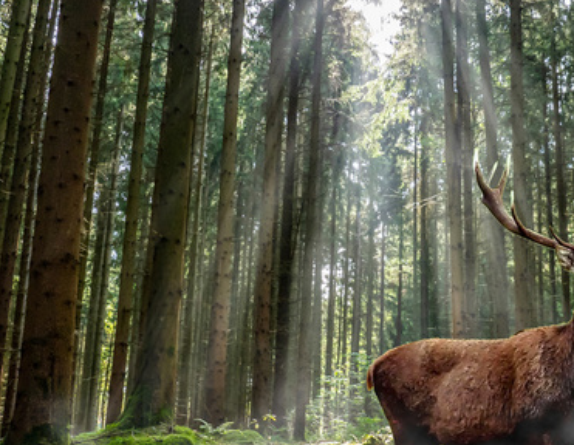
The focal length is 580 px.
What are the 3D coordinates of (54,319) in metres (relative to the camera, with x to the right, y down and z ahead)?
(-2.79, 1.18, 7.40)

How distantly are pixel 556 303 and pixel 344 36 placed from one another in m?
17.4

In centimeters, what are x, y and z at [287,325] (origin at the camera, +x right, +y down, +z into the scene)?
(5, 266, 1499)

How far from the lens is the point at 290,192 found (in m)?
16.9

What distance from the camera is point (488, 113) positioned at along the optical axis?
15493mm

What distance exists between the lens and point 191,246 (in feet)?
70.1

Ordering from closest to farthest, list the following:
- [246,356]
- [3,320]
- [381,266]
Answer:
[3,320]
[246,356]
[381,266]

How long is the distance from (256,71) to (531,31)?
996cm

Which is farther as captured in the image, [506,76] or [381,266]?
[381,266]

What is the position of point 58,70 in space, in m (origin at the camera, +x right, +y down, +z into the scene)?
(-2.93, -1.98, 7.92)

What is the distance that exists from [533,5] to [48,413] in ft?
54.1

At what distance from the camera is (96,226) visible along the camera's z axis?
23.8 m

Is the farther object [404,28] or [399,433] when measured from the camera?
[404,28]

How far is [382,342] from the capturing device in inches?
1540

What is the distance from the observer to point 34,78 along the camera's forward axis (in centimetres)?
1273

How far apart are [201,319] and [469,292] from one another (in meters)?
20.7

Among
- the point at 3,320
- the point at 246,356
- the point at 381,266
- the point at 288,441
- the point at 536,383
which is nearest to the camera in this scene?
the point at 536,383

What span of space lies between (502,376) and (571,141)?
23572mm

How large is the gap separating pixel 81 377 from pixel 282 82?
15.4 meters

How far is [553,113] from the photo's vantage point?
22.0 meters

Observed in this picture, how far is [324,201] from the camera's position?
27167 millimetres

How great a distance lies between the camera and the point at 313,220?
1691cm

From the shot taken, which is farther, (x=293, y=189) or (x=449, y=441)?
(x=293, y=189)
